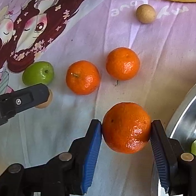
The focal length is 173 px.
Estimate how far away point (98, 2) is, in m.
0.253
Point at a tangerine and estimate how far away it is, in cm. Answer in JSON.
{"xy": [127, 127], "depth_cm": 10.8}
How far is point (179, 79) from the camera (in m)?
0.177
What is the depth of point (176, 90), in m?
0.174
